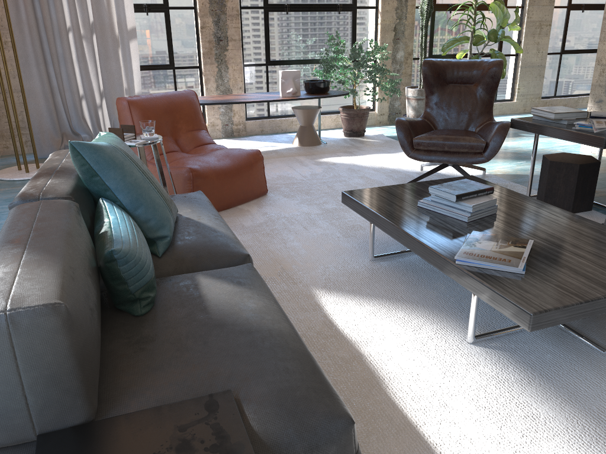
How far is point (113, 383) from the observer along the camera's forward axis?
1.31 meters

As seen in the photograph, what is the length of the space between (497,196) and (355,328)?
1.23m

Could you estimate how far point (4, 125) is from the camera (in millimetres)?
5450

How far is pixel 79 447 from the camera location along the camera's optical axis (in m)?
1.08

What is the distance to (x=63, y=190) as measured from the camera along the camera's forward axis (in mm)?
1825

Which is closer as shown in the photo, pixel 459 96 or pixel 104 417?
pixel 104 417

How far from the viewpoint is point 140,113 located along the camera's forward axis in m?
3.75

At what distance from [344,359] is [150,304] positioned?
0.78 metres

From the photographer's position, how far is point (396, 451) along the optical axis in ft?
5.14

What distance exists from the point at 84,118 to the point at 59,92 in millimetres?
339

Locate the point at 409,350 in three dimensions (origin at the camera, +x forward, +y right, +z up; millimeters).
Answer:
(2047, 414, -481)

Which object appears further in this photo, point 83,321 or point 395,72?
point 395,72

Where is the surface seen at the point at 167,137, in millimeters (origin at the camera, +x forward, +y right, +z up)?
(3891, -1007, 665)

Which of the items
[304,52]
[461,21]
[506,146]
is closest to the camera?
[506,146]

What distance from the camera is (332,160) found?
5.00 m

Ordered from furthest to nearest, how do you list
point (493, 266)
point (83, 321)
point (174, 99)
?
point (174, 99) → point (493, 266) → point (83, 321)

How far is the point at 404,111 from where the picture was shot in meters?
6.99

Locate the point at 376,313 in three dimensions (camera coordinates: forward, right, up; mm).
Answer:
(2310, 324, -379)

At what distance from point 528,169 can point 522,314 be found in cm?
326

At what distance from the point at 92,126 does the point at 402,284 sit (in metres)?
4.25

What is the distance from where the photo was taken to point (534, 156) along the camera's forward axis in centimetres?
372

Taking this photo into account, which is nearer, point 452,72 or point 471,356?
point 471,356

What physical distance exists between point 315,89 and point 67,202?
426 centimetres
